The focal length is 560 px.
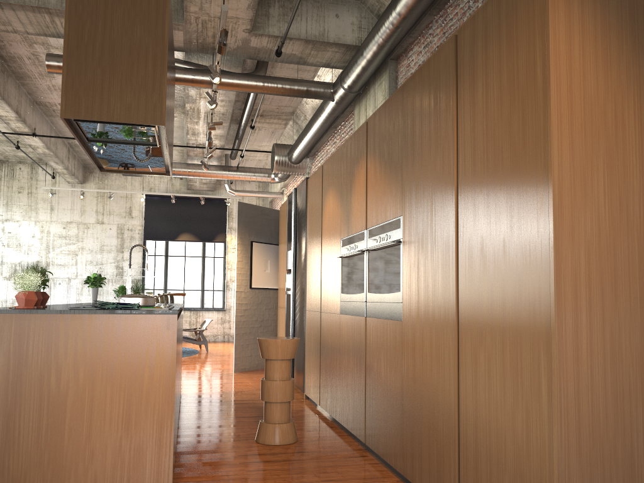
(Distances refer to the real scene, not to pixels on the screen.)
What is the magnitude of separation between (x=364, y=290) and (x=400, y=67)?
3.26 m

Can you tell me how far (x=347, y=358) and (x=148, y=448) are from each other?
2.42 m

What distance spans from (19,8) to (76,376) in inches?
200

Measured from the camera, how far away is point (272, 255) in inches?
432

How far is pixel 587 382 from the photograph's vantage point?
96.4 inches

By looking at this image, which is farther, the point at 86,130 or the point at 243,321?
the point at 243,321

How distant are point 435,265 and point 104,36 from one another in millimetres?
2681

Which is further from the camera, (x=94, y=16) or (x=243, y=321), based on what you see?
(x=243, y=321)

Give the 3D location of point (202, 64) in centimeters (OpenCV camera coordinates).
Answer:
(-171, -278, 794)

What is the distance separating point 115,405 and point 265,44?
17.5 feet

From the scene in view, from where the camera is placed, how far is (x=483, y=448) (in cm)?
297

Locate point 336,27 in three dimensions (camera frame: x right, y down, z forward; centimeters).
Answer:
(18, -301, 724)

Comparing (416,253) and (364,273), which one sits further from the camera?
(364,273)

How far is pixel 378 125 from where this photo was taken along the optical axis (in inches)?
189

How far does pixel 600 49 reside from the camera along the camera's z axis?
2.58 metres

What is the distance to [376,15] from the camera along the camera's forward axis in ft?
24.0

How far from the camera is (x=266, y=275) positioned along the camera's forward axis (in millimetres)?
10826

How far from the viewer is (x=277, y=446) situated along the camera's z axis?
5.07 meters

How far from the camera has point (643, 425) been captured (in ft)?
8.20

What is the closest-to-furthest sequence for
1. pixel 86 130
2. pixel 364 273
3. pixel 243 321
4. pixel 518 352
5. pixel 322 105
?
1. pixel 518 352
2. pixel 86 130
3. pixel 364 273
4. pixel 322 105
5. pixel 243 321

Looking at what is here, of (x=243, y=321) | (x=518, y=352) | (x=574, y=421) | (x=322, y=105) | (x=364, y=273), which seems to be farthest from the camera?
(x=243, y=321)

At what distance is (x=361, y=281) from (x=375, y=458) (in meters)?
1.55

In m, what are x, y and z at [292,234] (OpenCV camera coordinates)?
(-0.46, -0.38, 8.54)
